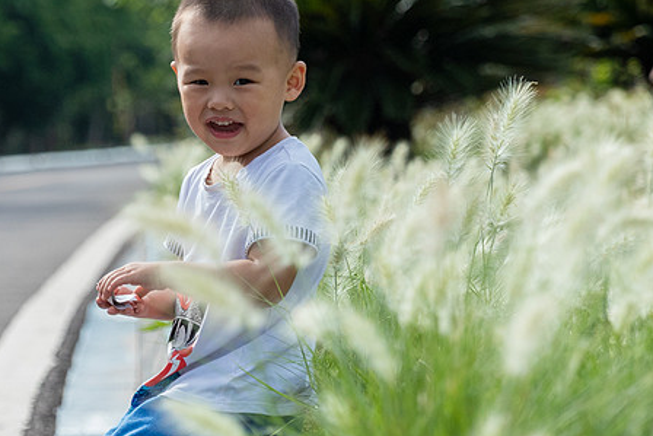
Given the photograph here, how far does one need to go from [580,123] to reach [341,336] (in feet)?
17.4

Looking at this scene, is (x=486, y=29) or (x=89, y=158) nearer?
(x=486, y=29)

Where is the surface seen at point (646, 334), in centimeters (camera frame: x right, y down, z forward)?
(48, 17, 222)

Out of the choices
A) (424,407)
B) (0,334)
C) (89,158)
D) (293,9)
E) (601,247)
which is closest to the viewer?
(424,407)

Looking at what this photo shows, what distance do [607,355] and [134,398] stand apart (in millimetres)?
1030

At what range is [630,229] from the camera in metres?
2.38

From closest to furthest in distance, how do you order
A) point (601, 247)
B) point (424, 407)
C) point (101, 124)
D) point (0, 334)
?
1. point (424, 407)
2. point (601, 247)
3. point (0, 334)
4. point (101, 124)

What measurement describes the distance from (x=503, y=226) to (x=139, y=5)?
26.1 meters

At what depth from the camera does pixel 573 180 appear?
2.31m

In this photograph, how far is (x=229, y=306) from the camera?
1.93 metres

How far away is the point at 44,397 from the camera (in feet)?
18.5

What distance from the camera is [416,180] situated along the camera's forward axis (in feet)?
12.3

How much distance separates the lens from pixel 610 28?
10.3 metres

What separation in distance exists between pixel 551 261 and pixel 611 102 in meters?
6.35

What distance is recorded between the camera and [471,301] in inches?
91.2

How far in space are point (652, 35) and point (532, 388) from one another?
8.68 metres

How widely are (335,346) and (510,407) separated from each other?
1.85 feet

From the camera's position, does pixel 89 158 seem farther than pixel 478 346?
Yes

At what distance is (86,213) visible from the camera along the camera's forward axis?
1769 centimetres

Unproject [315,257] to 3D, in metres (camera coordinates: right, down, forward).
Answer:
(-0.02, 0.07, 2.64)

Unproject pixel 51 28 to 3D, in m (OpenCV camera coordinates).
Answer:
(-10.21, -7.03, 56.00)

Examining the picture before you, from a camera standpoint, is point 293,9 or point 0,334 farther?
point 0,334

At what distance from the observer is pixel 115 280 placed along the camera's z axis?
2.54 metres
